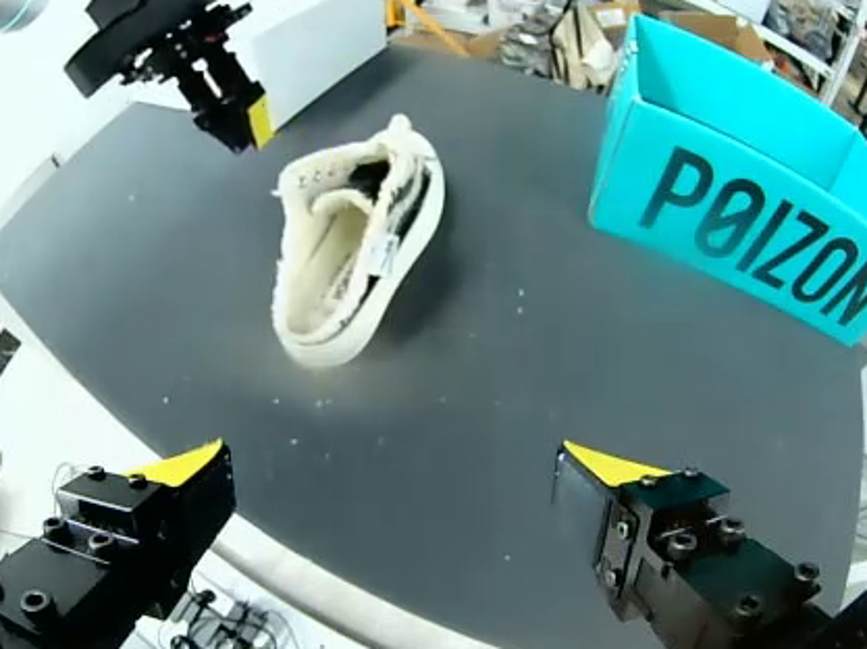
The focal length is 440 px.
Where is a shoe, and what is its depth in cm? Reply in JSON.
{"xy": [364, 200], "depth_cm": 34.7}
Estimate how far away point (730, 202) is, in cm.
30.7
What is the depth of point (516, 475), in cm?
29.2
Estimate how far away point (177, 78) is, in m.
0.261
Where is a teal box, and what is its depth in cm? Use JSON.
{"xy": [730, 173], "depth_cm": 28.7}
